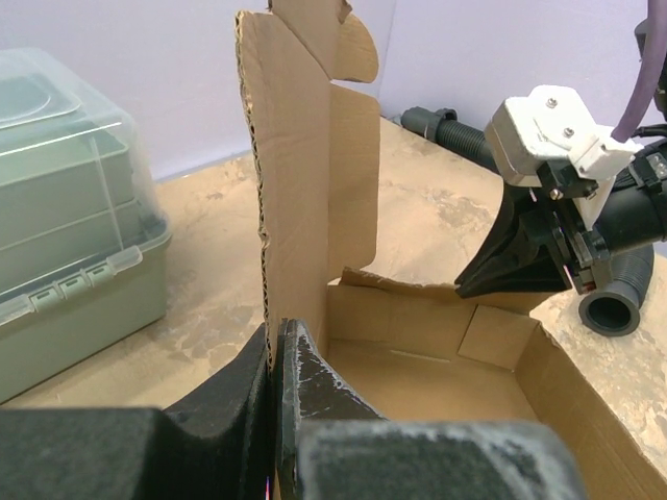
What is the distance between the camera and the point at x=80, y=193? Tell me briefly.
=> Around 30.3 cm.
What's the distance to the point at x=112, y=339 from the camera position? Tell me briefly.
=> The depth is 39.7 cm.
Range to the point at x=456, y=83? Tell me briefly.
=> The camera is 80.6 cm from the point at x=456, y=83.
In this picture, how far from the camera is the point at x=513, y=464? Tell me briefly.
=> Estimated at 3.3 cm.
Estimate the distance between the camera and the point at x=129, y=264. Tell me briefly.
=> That's 33.8 cm.
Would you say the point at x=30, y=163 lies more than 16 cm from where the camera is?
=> Yes
